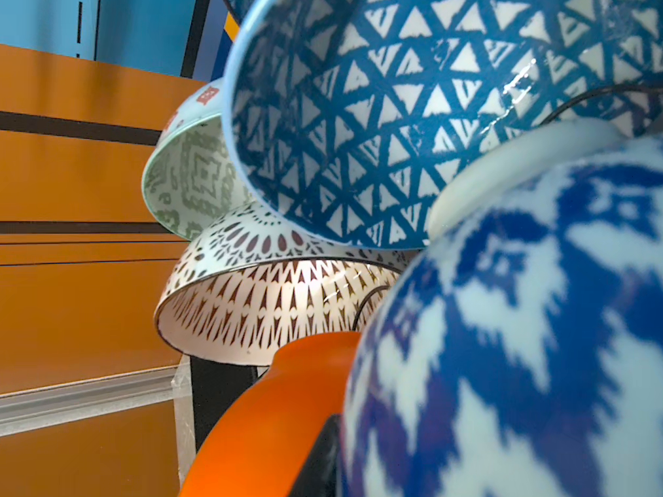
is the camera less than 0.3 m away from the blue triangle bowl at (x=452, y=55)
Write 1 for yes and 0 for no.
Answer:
1
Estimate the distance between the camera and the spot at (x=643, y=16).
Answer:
Around 0.095 m.
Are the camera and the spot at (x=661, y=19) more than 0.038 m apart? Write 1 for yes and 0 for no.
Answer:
1
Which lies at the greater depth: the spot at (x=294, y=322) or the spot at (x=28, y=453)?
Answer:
I'd go with the spot at (x=28, y=453).
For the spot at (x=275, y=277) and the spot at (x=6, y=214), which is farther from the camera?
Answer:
The spot at (x=6, y=214) sits farther back.
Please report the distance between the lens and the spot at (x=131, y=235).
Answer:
0.564 m.
